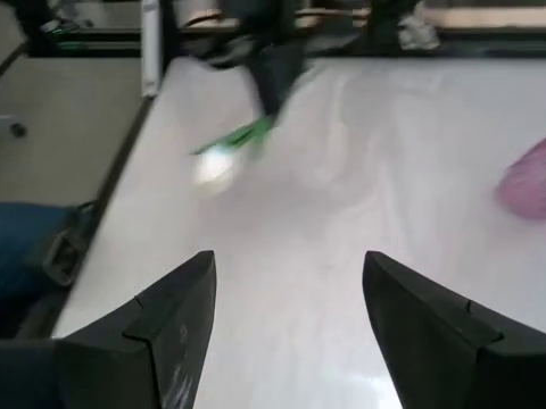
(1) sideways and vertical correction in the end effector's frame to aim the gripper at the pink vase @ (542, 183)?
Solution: Right 28 centimetres, down 5 centimetres.
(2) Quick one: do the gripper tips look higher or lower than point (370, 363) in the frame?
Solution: Higher.
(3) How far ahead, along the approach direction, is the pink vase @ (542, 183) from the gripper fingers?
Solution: 26 centimetres.
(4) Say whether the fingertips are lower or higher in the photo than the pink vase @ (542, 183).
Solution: Lower.
